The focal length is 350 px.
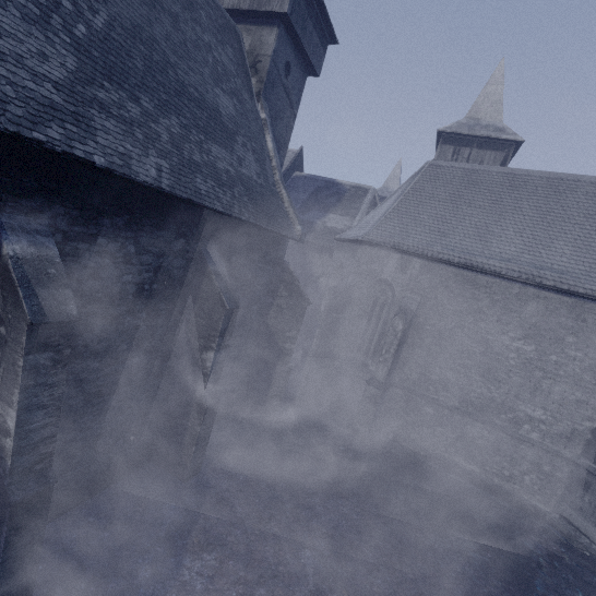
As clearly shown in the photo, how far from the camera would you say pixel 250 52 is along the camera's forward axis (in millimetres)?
12772

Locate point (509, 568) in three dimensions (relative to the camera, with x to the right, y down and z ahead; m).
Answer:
(5.65, 7.26, 9.24)

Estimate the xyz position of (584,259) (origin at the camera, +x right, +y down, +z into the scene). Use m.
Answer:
(9.74, -1.29, 12.38)

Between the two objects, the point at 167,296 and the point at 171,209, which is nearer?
the point at 171,209

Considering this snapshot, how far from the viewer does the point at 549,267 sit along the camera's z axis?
41.0 feet

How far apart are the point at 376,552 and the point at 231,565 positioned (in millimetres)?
3682

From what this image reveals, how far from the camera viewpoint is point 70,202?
5.26m

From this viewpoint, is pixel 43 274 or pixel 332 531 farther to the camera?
pixel 332 531

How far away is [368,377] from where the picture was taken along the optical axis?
15042mm

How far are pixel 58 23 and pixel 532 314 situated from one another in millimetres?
14469

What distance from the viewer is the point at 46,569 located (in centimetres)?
577

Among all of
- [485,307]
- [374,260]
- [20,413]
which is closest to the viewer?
[20,413]

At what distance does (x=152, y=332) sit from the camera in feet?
25.3

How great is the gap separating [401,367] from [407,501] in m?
5.19

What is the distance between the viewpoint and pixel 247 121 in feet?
37.6

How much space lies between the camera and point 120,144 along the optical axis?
5.65m

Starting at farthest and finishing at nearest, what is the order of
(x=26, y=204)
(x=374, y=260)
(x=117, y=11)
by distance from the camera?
(x=374, y=260) → (x=117, y=11) → (x=26, y=204)

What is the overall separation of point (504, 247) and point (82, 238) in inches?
541

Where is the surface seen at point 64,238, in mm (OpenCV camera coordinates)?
(-3628, -915, 5339)

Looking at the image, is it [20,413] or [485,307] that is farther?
[485,307]

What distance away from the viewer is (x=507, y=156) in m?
20.1

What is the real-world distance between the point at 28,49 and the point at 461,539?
14073 mm

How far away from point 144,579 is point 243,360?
279 inches
